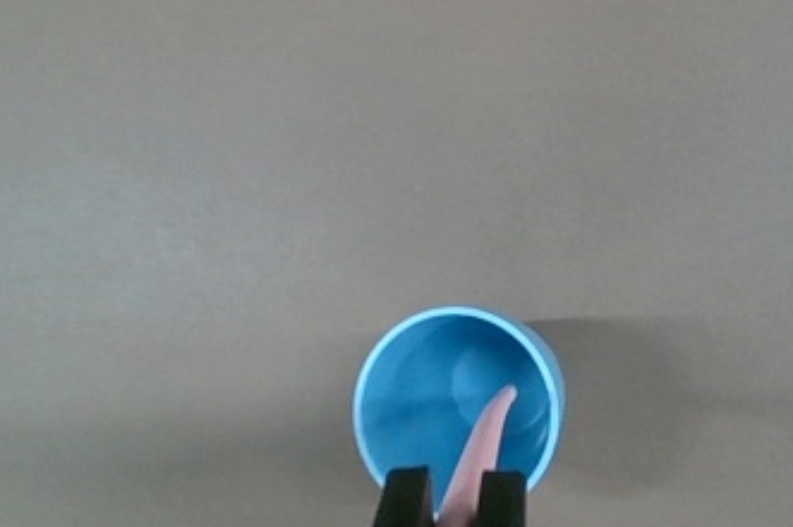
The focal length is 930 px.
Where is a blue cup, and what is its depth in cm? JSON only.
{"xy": [432, 372], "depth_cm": 41.4}
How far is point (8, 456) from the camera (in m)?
0.476
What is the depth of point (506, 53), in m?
0.451
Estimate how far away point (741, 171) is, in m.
0.429
